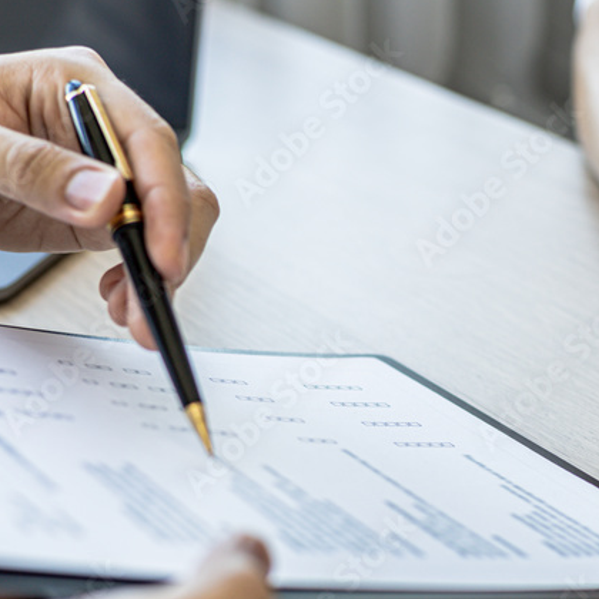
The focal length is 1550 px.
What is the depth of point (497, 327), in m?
0.630
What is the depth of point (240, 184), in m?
0.751
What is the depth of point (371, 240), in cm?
69.4
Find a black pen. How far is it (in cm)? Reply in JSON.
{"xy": [136, 248], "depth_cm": 51.0}
